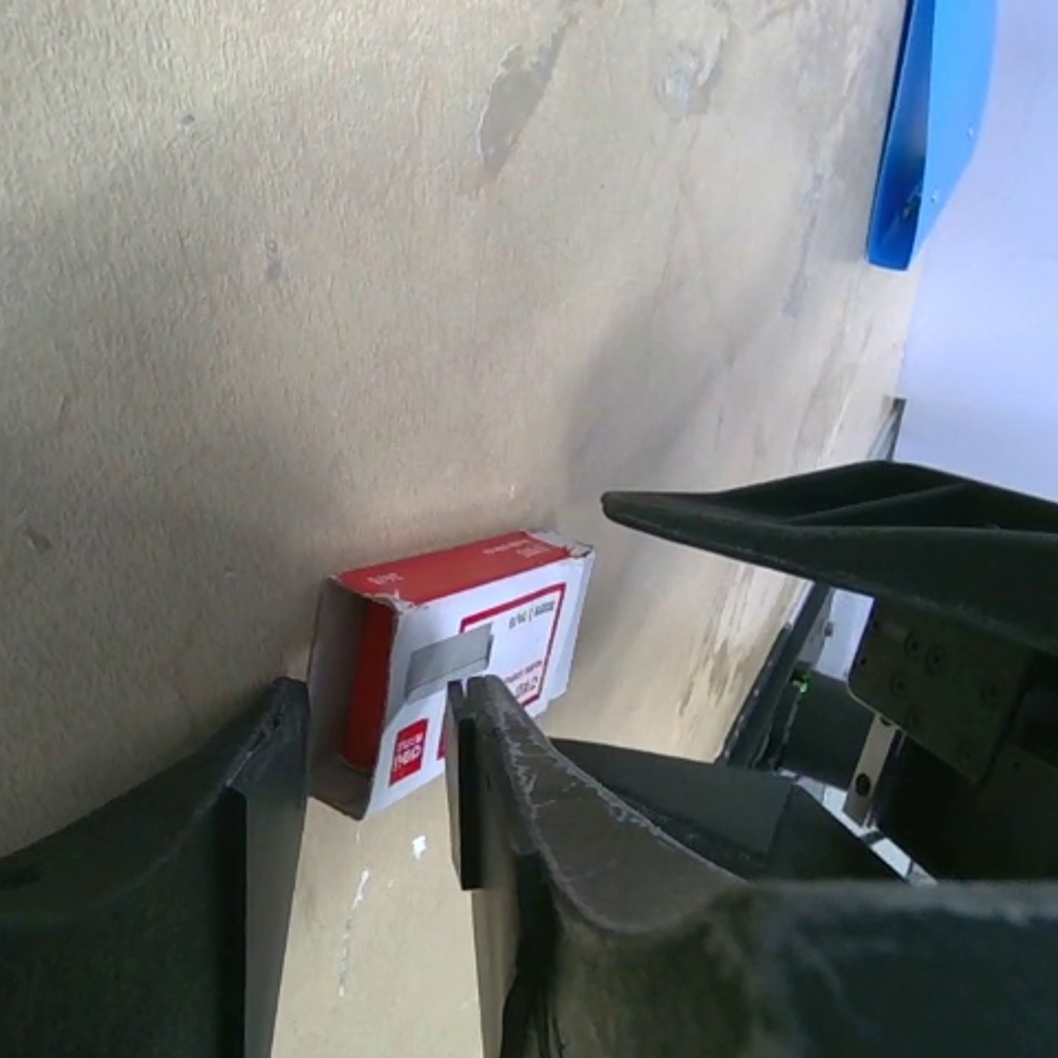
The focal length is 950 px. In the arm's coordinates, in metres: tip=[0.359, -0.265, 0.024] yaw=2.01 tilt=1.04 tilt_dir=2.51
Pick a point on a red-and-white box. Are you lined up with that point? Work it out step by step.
Red-and-white box: pixel (435, 618)
Spot straight below the gripper: (378, 693)
Error right in the picture ≈ 0.014 m
Error up in the picture ≈ 0.008 m
Picture right, in the arm's axes = (cos(yaw), sin(yaw)) = (cos(2.01), sin(2.01)) = (-0.425, 0.905)
Picture up, in the arm's axes = (-sin(yaw), cos(yaw)) = (-0.905, -0.425)
Move = error right × picture right + error up × picture up = 0.014 × (-0.425, 0.905) + 0.008 × (-0.905, -0.425) = (-0.013, 0.009) m
New position = tip + move = (0.359, -0.265) + (-0.013, 0.009) = (0.346, -0.256) m
Length of the move = √((-0.013)² + 0.009²) = 0.016 m
Lined up (within 0.02 m)? 0.016 < 0.02, so yes
